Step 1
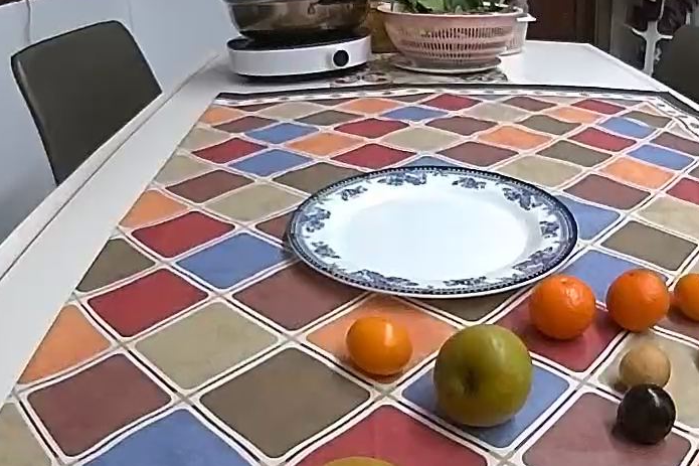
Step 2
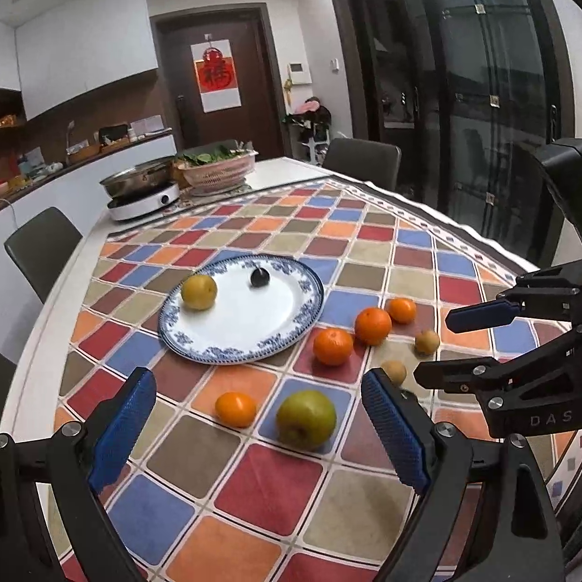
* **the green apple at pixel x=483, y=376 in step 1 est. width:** 4.7 cm.
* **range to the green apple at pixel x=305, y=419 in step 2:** 19.0 cm.
